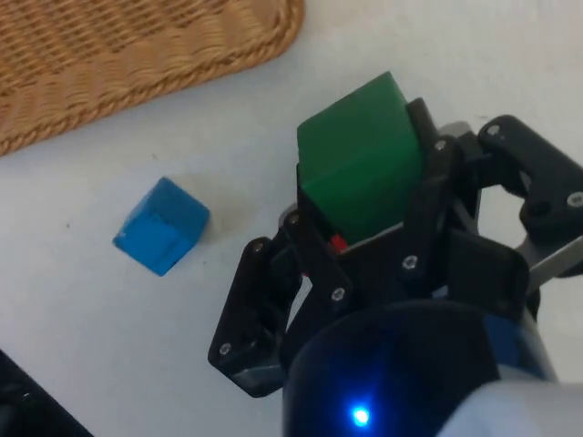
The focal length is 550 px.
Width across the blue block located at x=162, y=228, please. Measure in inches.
2.1 in
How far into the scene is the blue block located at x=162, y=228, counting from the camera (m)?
0.424 m
